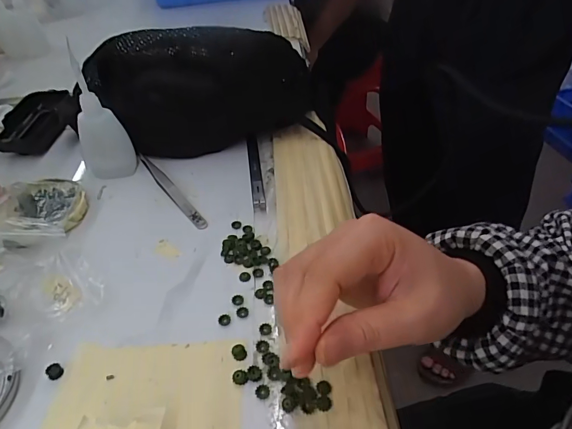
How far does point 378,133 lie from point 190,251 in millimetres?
1785

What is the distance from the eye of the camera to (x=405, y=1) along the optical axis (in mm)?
801

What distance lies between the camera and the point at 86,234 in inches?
13.35

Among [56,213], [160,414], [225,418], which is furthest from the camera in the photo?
[56,213]

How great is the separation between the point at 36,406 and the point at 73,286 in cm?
8.5

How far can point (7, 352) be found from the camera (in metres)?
0.259

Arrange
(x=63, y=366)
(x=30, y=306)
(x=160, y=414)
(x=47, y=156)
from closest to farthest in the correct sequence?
1. (x=160, y=414)
2. (x=63, y=366)
3. (x=30, y=306)
4. (x=47, y=156)

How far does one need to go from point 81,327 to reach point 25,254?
91mm

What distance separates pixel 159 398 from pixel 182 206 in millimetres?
170

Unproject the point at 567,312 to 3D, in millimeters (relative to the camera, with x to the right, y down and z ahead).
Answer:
(206, 71, 301)

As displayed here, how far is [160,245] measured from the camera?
1.083 feet

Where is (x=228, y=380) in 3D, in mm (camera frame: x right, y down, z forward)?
(-34, 99, 246)

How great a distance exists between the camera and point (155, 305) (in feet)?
0.941

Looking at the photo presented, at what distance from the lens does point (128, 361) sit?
0.841ft

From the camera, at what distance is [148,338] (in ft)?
0.881

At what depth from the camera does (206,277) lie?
0.999 ft

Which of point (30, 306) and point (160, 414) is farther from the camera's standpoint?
point (30, 306)

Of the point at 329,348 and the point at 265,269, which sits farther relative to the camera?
the point at 265,269

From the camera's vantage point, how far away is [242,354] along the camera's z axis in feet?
0.838

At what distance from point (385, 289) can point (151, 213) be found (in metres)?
0.228

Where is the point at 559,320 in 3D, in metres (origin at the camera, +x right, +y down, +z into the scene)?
(0.201, 0.078, 0.302)

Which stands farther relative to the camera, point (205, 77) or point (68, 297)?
point (205, 77)
